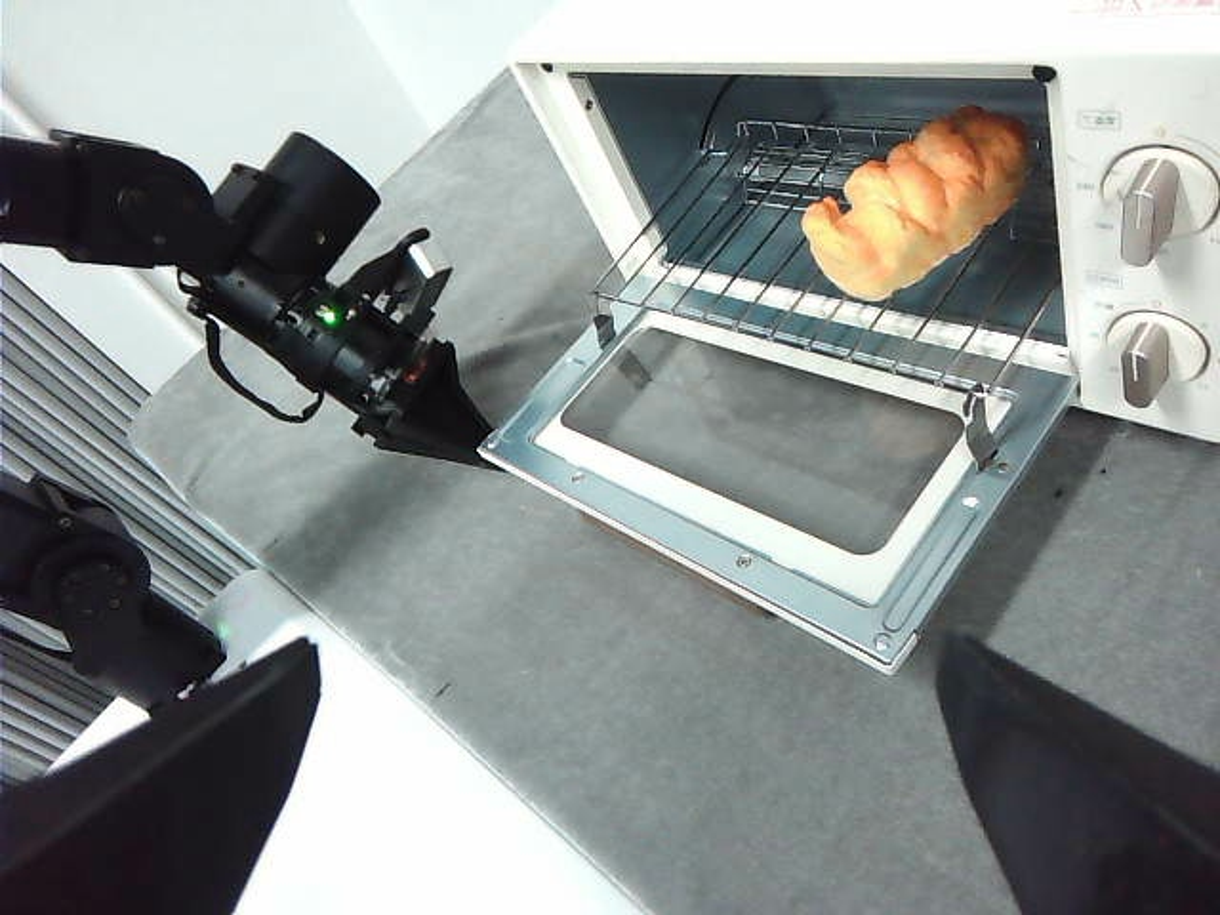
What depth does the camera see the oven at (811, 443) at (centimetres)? The camera is 48.6cm from the oven at (811, 443).
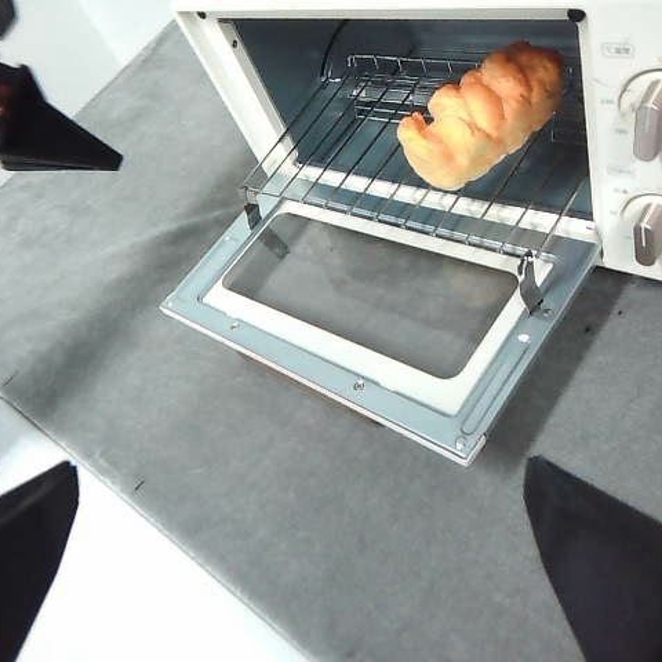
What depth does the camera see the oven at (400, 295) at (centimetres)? The camera is 47.9cm from the oven at (400, 295).
